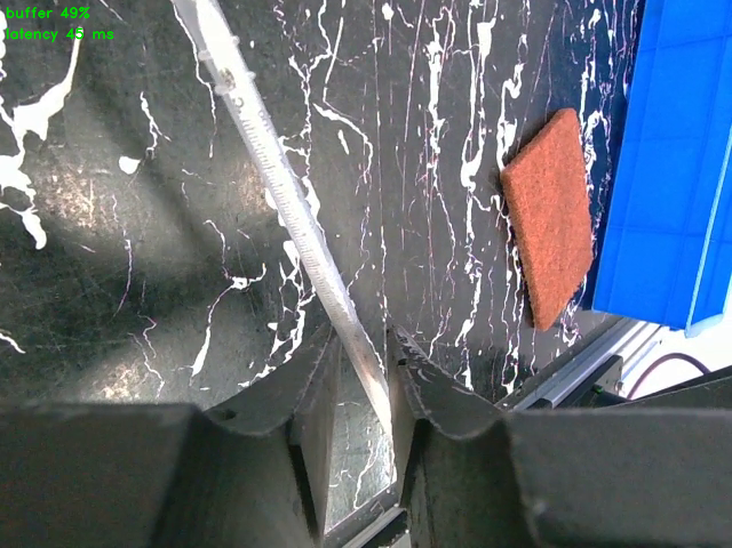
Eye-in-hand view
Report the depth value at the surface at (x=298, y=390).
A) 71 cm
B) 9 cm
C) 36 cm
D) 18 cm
B)
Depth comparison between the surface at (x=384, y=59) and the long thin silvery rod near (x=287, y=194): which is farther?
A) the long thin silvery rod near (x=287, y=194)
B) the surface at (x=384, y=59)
B)
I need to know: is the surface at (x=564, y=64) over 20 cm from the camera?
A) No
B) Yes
B)
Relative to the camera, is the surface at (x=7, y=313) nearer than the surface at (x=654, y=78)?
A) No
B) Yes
B)
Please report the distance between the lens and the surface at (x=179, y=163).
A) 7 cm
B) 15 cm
B)
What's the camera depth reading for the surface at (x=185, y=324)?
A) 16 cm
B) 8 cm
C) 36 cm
A)
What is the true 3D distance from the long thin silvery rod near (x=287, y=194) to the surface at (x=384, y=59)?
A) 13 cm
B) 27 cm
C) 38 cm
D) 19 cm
A)
